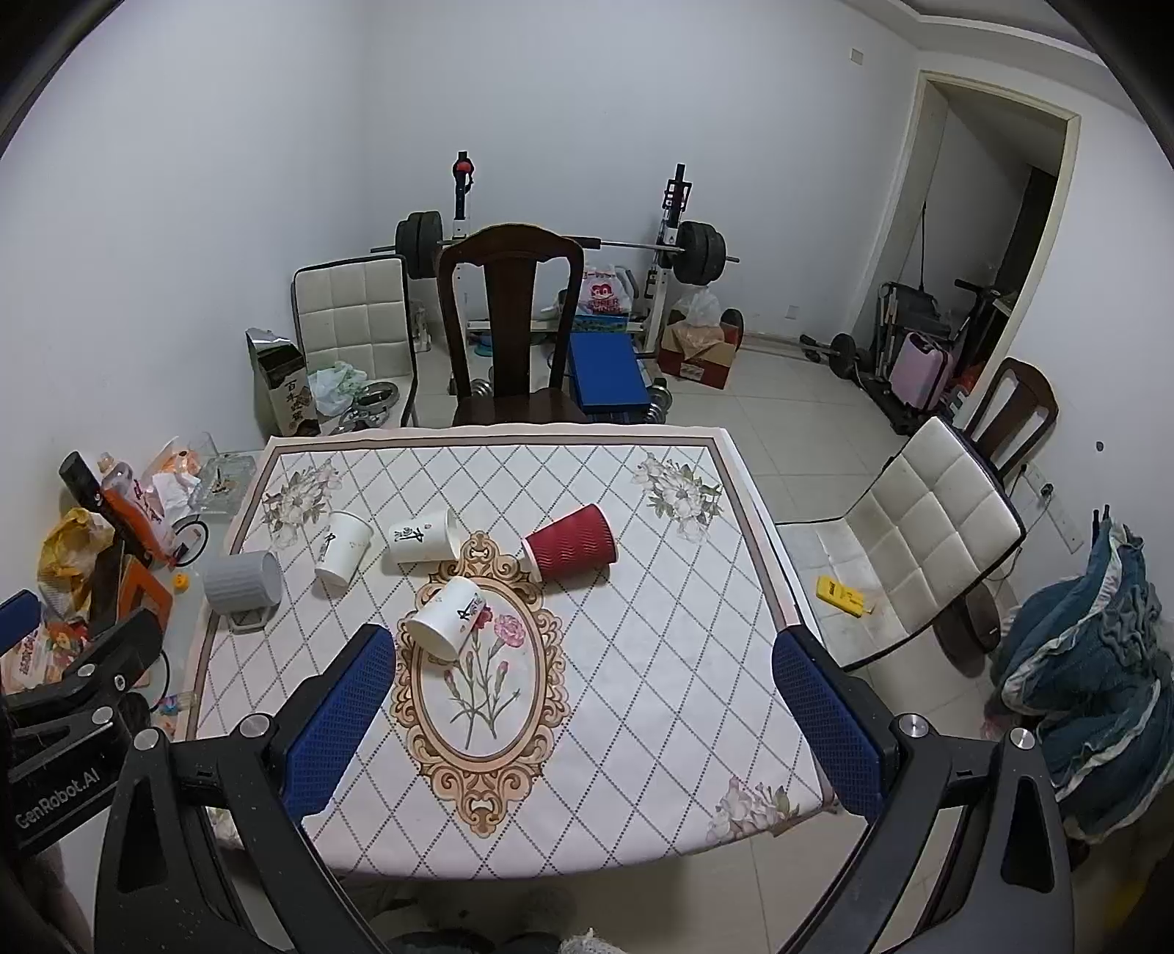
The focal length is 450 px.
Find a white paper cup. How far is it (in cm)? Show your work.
Location: (442, 627)
Opposite edges: (430, 598), (467, 636)
Apparent span = sqrt((467 - 430)^2 + (636 - 598)^2) = 53 px
Real span: about 6.2 cm
Depth = focal length * real span / apparent span = 450 * 6.2 / 53 = 52.6 cm
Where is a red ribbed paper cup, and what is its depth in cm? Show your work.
Location: (577, 544)
Opposite edges: (529, 561), (610, 530)
Apparent span = sqrt((610 - 529)^2 + (561 - 530)^2) = 87 px
Real span: about 11.2 cm
Depth = focal length * real span / apparent span = 450 * 11.2 / 87 = 57.9 cm
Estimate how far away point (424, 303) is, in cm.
223.2
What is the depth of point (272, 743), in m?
0.06
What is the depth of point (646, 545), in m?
0.67
